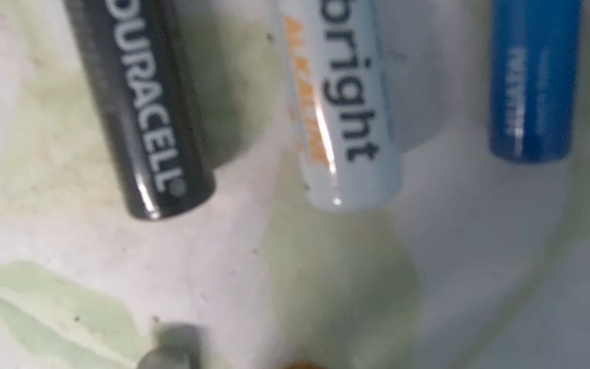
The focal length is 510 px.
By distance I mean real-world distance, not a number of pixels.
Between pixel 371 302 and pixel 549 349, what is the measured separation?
3.1 cm

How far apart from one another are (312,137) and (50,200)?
0.171 ft

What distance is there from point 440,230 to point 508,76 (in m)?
0.027

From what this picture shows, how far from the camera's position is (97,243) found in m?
0.092

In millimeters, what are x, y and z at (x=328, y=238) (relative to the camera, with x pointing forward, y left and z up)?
(86, -5, -8)

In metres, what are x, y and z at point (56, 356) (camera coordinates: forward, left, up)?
(0.106, 0.049, -0.033)

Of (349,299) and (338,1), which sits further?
(349,299)

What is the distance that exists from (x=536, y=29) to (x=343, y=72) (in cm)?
2.3

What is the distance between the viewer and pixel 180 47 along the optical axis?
0.229 feet

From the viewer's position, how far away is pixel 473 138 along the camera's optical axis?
7.6 cm

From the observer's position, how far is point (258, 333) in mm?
96

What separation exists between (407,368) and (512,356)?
0.059ft

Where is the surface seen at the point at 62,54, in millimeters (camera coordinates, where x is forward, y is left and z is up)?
(78, 37, 19)

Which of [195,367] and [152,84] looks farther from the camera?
[195,367]

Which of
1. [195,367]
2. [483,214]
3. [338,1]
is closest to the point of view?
[338,1]

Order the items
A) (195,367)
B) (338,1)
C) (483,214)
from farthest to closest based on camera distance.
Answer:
(195,367) > (483,214) > (338,1)

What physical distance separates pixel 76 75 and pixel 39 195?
0.023 meters

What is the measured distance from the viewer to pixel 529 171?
0.077m

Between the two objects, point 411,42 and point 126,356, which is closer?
point 411,42

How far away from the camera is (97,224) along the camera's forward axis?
9.1 cm

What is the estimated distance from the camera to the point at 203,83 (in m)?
0.077

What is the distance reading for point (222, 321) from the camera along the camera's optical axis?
9.6cm

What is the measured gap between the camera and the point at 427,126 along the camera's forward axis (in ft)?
0.249
